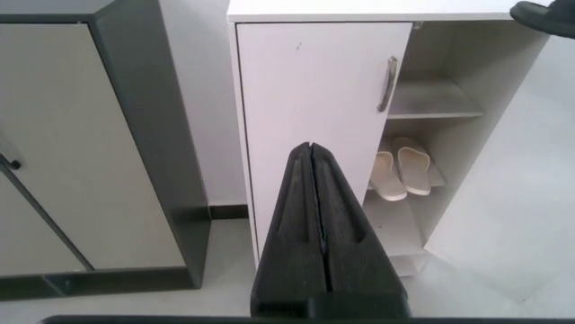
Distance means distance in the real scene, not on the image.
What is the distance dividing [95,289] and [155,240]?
0.363 m

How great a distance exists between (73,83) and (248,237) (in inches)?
28.84

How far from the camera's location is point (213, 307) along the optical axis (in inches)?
34.53

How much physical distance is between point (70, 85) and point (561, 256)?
95.0 cm

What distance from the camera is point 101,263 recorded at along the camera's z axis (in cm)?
77.0

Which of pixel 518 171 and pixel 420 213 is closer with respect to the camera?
pixel 518 171

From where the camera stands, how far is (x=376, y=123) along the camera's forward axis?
52.5 cm

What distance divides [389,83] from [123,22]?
1.387 ft

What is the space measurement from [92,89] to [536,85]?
2.303ft

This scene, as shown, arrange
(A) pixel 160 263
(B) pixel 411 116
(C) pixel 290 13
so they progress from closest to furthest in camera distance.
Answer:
(C) pixel 290 13, (B) pixel 411 116, (A) pixel 160 263

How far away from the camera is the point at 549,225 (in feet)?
1.945

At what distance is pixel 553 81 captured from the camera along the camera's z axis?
1.550ft

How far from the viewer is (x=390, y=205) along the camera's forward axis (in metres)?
0.951

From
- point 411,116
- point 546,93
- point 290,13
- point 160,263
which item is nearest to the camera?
point 290,13

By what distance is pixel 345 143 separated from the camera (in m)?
0.551

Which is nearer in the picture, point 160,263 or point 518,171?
point 518,171

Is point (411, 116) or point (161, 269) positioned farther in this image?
point (161, 269)

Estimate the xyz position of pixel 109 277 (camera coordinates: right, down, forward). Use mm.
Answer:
(-520, 336, 886)

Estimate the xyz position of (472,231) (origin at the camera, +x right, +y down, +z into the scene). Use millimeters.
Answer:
(451, 162, 713)

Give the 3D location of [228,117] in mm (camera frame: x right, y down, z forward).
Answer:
(-152, -128, 817)

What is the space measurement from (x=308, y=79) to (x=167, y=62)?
37.0 cm

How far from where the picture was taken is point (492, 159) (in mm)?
591

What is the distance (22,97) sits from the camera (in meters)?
0.453
